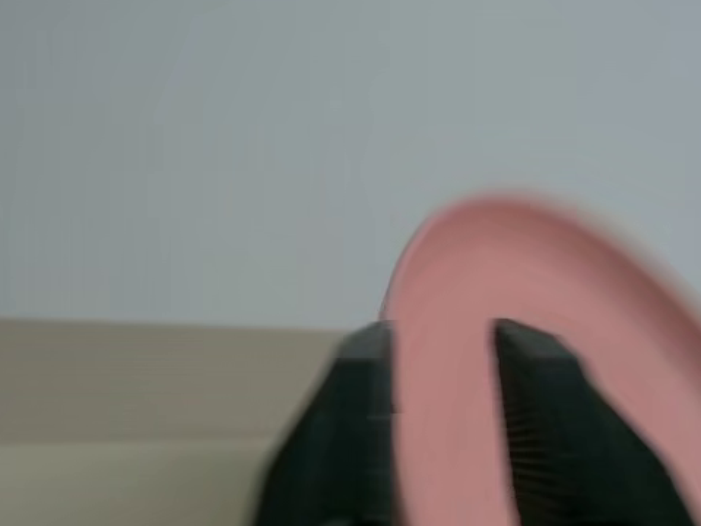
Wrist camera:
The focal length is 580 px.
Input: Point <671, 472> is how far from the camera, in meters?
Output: 0.063 meters.
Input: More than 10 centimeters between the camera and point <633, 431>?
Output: No.
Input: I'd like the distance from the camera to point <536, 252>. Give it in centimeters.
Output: 21.5 centimeters.
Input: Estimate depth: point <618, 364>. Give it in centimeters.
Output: 21.6 centimeters.
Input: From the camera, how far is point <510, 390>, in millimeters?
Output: 81 millimeters.
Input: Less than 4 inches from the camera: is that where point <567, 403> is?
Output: Yes.
